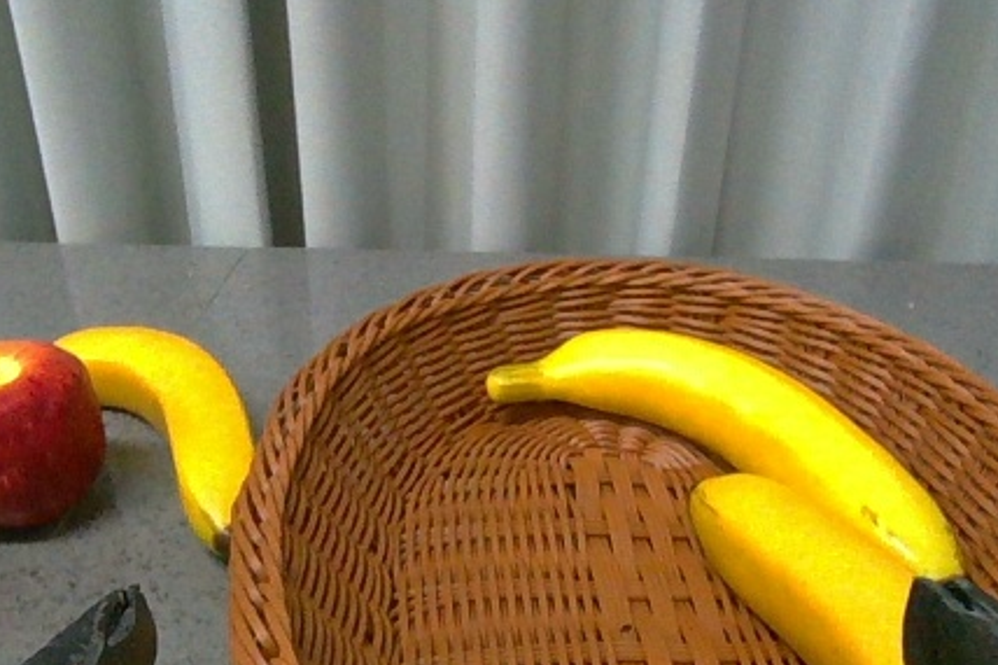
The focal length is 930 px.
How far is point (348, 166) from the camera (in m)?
0.622
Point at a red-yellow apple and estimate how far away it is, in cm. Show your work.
Position in the image: (1, 416)
Endpoints: (3, 341), (3, 526)
Size in the image = 526 - 341 = 185 px
Physical size ≈ 7.2 cm
Depth = focal length · physical size / size in the image = 930 · 7.2 / 185 = 36.2 cm
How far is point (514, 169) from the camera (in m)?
0.615
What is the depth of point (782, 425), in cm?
34.7
